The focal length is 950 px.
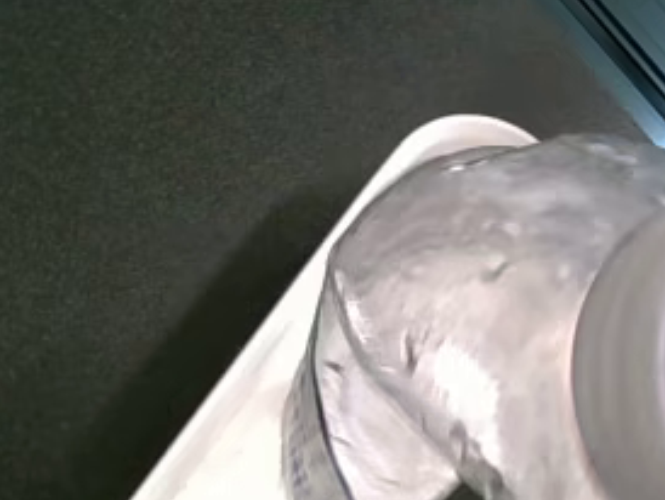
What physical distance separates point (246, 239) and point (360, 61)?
0.069 meters

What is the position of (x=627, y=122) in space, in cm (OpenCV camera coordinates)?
(10.2, -4.5, 32.2)

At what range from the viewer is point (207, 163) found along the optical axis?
284 mm

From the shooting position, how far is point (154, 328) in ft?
0.878

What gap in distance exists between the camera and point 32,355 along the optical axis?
0.259 metres

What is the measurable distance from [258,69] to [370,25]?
0.131 ft

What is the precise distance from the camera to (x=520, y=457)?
0.092 meters

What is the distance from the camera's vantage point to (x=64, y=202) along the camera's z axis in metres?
0.272

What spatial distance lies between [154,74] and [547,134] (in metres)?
0.123

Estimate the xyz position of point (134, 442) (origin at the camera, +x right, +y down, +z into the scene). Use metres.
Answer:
(-0.051, 0.051, 0.258)

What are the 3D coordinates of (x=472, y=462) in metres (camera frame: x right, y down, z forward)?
(0.015, 0.022, 0.098)

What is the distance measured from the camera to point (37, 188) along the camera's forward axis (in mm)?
272

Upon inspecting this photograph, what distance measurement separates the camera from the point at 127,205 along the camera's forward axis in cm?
27.6

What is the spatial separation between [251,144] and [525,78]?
96 mm

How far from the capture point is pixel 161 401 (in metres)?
0.262

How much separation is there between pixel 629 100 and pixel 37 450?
21.8 centimetres

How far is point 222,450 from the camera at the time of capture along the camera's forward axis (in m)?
0.256
